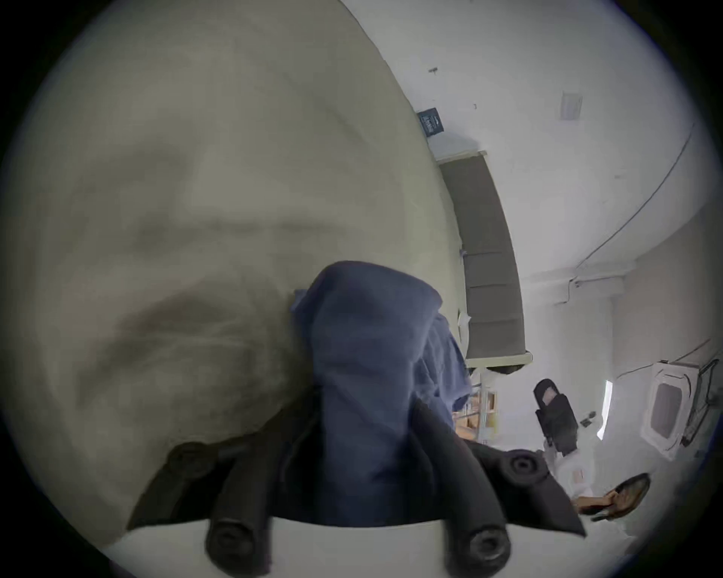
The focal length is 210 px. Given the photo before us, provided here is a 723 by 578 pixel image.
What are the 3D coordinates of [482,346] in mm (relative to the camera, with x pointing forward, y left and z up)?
(842, -540, -255)

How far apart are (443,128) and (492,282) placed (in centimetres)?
88.5

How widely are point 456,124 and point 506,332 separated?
1120mm

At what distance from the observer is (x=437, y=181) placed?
77.2 centimetres

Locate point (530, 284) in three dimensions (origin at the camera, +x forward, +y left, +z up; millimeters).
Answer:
(3726, -3663, 124)

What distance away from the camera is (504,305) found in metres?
0.828

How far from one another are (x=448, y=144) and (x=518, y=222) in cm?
145.9

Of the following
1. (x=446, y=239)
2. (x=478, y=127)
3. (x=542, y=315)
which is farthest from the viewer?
(x=542, y=315)

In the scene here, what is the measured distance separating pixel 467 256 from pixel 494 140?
819 millimetres

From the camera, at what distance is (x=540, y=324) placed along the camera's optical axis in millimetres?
3454

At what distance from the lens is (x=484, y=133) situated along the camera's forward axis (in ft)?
2.934

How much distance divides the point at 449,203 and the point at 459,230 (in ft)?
0.498

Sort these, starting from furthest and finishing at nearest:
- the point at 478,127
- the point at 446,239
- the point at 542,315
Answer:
the point at 542,315 → the point at 478,127 → the point at 446,239

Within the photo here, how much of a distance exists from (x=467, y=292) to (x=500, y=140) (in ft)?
3.291

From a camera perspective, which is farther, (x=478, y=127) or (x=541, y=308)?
(x=541, y=308)

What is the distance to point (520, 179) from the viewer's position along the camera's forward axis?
122.5 centimetres

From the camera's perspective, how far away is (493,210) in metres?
0.916

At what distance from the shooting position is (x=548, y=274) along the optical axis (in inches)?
137.58

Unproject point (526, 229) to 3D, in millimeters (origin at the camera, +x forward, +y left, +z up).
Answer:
(2000, -1972, 722)

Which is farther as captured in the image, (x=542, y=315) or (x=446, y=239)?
(x=542, y=315)

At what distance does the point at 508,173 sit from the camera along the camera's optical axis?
46.96 inches

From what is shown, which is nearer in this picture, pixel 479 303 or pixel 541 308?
pixel 479 303

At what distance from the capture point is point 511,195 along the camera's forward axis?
4.725 feet
